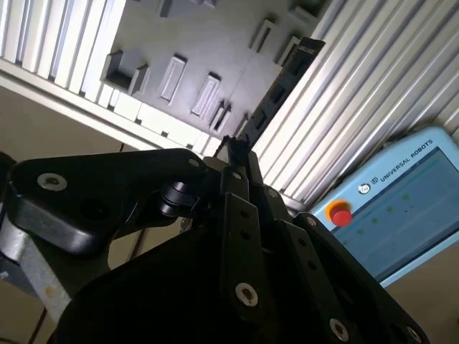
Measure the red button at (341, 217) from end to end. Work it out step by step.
Real size ≈ 3.1 cm
Endpoints: (335, 206), (345, 225)
Size in pixels = sqrt((345 - 335)^2 + (225 - 206)^2) = 21 px
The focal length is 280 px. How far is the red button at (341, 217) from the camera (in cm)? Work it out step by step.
Distance = focal length * real size / size in pixels = 280 * 3.1 / 21 = 41.3 cm
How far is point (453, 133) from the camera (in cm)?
40.1
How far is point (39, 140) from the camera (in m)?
0.407
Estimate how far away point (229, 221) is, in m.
0.085
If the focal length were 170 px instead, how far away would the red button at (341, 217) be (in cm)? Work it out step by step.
Distance = focal length * real size / size in pixels = 170 * 3.1 / 21 = 25.1 cm
